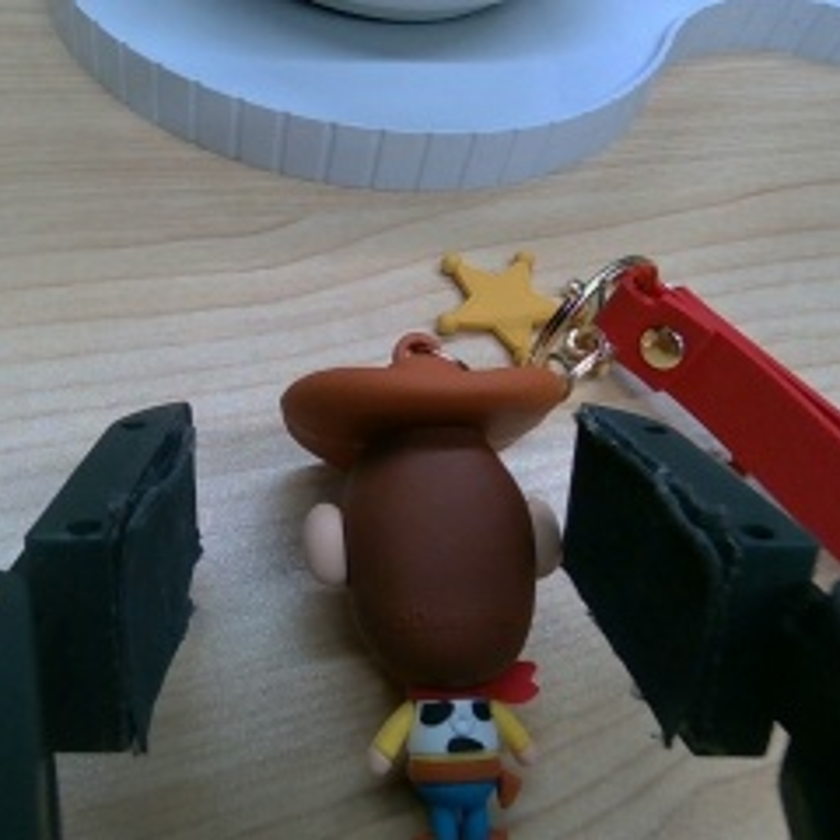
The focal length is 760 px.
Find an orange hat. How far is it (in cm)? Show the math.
Position in the image: (351, 404)
Edge pixels: (286, 413), (556, 376)
Apparent span = sqrt((556 - 286)^2 + (413 - 376)^2) = 273 px
Actual span: about 3.3 cm
Distance from the camera = focal length * actual span / apparent span = 760 * 3.3 / 273 = 9.2 cm
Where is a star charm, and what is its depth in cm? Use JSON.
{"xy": [505, 309], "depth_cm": 15.2}
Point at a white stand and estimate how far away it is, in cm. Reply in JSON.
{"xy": [467, 103], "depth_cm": 16.9}
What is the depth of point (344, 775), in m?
0.104
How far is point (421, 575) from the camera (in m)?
0.096
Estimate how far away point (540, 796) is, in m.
0.106
